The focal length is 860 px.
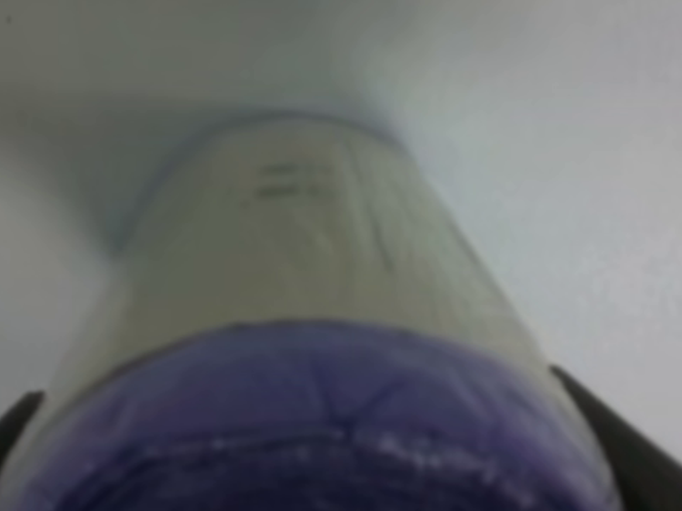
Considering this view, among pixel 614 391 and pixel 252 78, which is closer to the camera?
pixel 252 78

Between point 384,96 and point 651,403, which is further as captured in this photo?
point 651,403

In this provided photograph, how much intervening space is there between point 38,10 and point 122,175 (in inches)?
1.40

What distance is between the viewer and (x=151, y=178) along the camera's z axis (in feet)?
0.59

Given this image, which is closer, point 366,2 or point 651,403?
point 366,2

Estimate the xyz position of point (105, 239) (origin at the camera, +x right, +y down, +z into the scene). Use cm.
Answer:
(-5.0, -0.3, 18.5)

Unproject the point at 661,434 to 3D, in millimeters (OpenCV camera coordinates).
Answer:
(75, 42, 205)

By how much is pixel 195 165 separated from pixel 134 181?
13 millimetres

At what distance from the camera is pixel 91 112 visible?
175mm

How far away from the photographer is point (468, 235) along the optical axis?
18.6 cm

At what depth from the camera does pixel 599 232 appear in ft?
0.61

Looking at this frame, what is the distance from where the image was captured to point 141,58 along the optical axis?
0.563 feet

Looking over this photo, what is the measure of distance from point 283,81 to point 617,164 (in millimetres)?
71

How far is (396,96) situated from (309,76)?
0.02 metres

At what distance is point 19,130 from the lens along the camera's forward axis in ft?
0.58

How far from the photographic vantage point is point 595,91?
0.18m

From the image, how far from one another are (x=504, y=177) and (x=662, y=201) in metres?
0.03

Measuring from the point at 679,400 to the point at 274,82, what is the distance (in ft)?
0.38

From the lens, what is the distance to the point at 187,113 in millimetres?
176

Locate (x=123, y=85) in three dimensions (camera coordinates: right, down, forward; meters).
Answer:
(-0.043, -0.034, 0.173)

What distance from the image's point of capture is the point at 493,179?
0.18 meters
